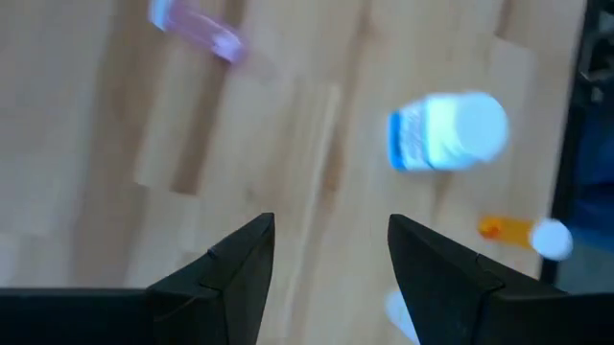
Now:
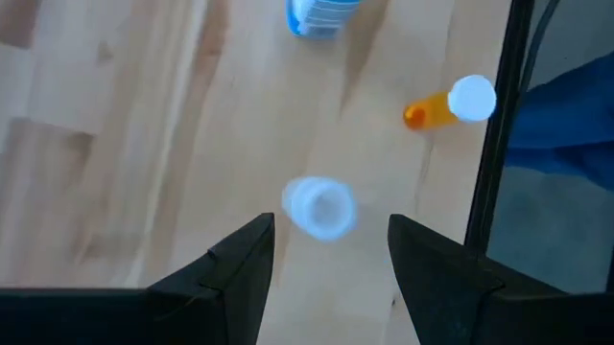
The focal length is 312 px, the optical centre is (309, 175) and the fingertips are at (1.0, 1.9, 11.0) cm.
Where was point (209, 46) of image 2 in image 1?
[329, 182]
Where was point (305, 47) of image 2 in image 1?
[404, 178]
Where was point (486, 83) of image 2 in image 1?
[561, 226]
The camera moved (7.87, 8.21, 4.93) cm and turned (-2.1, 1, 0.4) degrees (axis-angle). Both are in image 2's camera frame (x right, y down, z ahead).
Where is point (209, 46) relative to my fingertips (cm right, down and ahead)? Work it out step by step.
Same point in image 1: (329, 182)
Lens distortion: small
With the camera's turn undone = (329, 182) rotated by (2.1, -1, -0.4) degrees = (324, 170)
Disparity in y = 170 - 46 = 124 px
Pixels from centre = 170 - 175 = -5 px
Depth = (focal length · move down - pixels from centre · move ahead) / disparity = (312 · 8.21 - (-5) · 4.93) / 124 = (2561.52 - (-24.65)) / 124 = 2586.17 / 124 = 20.9 cm
Right of the camera = (x - centre x) · depth / focal length = (209 - 309) · 20.9 / 312 = -6.7 cm
Down from the camera = (y - centre y) · depth / focal length = (46 - 175) · 20.9 / 312 = -8.6 cm
From the fingertips = (right, down, depth) - fingertips = (-6.7, -8.6, 20.9) - (1.0, 1.9, 11.0) = (-7.7, -10.5, 9.9) cm
Between the fingers? no
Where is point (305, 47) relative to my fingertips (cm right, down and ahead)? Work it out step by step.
Same point in image 1: (404, 178)
Lens distortion: small
With the camera's turn undone = (404, 178) rotated by (2.1, -1, -0.4) degrees = (398, 166)
Disparity in y = 166 - 47 = 119 px
Pixels from centre = 166 - 175 = -9 px
Depth = (focal length · move down - pixels from centre · move ahead) / disparity = (312 · 8.21 - (-9) · 4.93) / 119 = (2561.52 - (-44.37)) / 119 = 2605.89 / 119 = 21.9 cm
Right of the camera = (x - centre x) · depth / focal length = (305 - 309) · 21.9 / 312 = -0.3 cm
Down from the camera = (y - centre y) · depth / focal length = (47 - 175) · 21.9 / 312 = -9.0 cm
From the fingertips = (right, down, depth) - fingertips = (-0.3, -9.0, 21.9) - (1.0, 1.9, 11.0) = (-1.3, -10.9, 10.9) cm
Between the fingers? no
